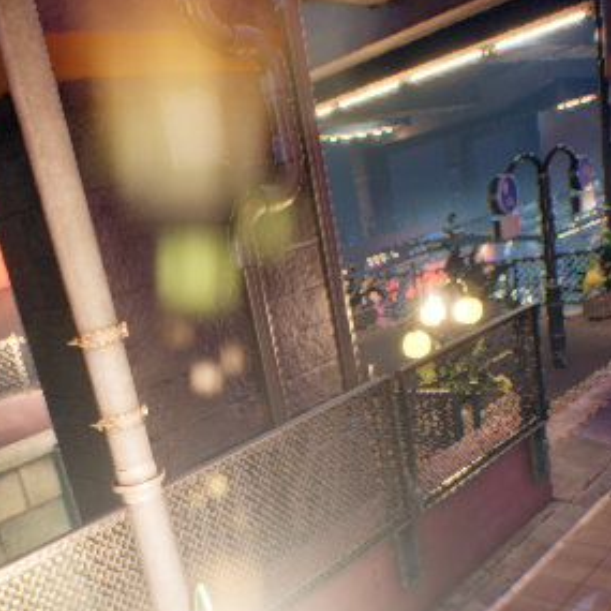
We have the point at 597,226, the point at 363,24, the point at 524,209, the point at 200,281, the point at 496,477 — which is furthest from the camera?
the point at 597,226

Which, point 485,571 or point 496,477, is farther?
point 496,477

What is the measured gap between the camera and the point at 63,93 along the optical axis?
17.1 ft

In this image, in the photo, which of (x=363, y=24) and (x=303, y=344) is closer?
(x=303, y=344)

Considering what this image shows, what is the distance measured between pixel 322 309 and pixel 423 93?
138 ft

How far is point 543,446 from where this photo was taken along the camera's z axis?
7199 millimetres

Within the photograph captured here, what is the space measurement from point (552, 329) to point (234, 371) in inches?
286

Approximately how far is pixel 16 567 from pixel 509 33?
1789 cm

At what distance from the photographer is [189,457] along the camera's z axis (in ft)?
19.1

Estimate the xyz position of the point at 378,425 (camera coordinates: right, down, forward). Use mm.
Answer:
(542, 968, 5329)

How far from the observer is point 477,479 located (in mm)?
6394

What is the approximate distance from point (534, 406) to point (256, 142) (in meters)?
3.64

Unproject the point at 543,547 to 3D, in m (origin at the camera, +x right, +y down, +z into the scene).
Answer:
(2.26, 2.37, 6.60)

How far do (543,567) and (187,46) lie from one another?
550cm

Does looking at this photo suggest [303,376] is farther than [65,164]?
Yes

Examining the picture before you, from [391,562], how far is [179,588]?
2421 millimetres

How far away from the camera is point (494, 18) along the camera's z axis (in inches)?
724

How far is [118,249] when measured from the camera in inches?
215

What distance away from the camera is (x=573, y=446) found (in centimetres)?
857

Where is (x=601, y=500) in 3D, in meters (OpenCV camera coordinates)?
(3.07, 2.13, 7.44)

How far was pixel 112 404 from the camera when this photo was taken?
10.8 feet

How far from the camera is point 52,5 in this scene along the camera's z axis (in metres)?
5.19

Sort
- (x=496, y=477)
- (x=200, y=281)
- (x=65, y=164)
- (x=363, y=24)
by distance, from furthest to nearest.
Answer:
(x=363, y=24) → (x=496, y=477) → (x=200, y=281) → (x=65, y=164)
